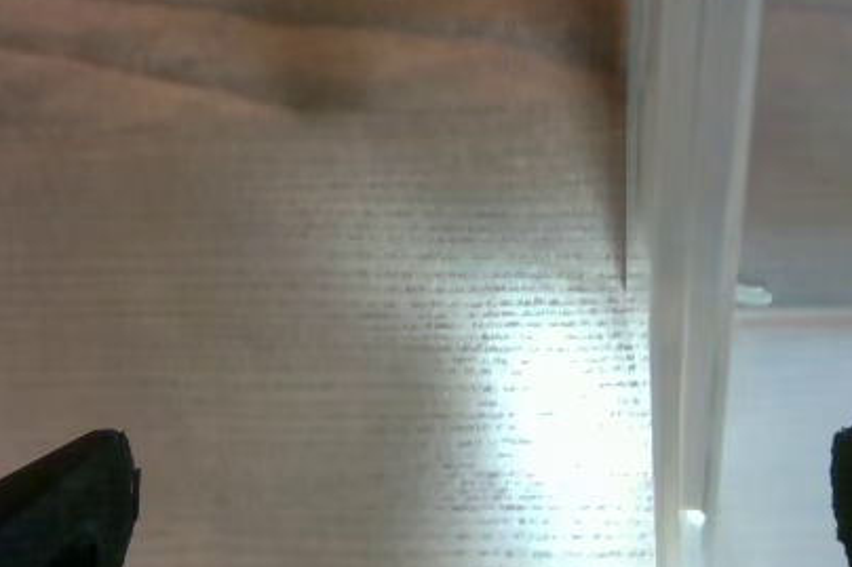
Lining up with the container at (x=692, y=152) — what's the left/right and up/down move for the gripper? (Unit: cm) right: 4.6 cm, then up: 1.2 cm
